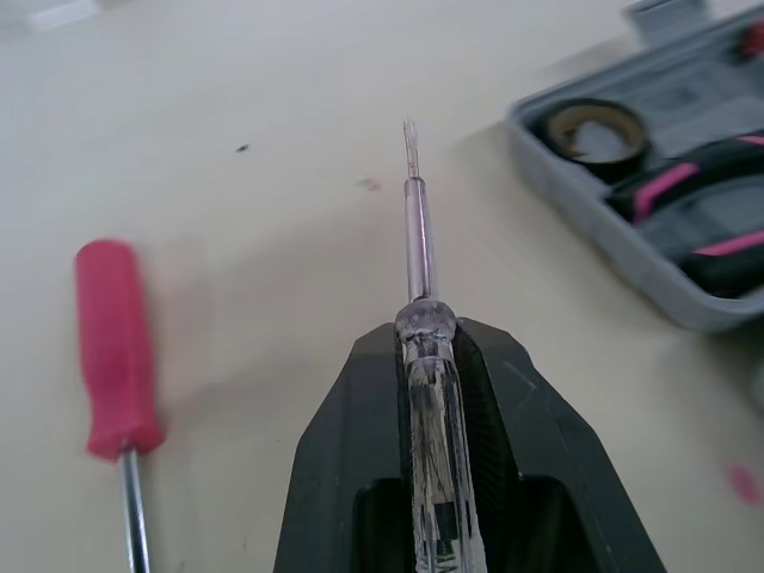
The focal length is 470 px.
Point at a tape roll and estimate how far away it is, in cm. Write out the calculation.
Location: (616, 160)
Endpoints: (551, 108), (644, 160)
Size in pixels = √((644 − 551)² + (160 − 108)²) = 107 px
Physical size ≈ 4.2 cm
Distance from the camera = focal length × physical size ÷ size in pixels = 470 × 4.2 ÷ 107 = 18.4 cm
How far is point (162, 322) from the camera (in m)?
0.175
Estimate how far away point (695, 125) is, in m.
0.185
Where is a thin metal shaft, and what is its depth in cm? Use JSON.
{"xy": [136, 537], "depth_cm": 13.4}
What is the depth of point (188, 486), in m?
0.141
